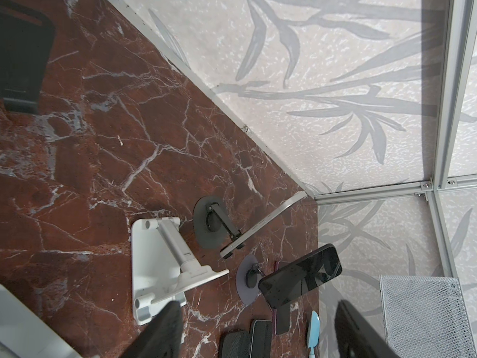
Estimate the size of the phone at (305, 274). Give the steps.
Physical size ≈ 14.5 cm
Edge pixels: (264, 296), (338, 257)
Size in the image = √((338 - 264)² + (296 - 257)²) = 84 px
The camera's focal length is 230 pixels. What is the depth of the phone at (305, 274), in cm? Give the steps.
Depth = focal length · physical size / size in the image = 230 · 14.5 / 84 = 39.7 cm
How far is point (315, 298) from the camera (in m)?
0.735
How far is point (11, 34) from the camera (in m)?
0.164
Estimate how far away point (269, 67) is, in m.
0.424
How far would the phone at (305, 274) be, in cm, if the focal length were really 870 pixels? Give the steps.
Depth = focal length · physical size / size in the image = 870 · 14.5 / 84 = 150.2 cm
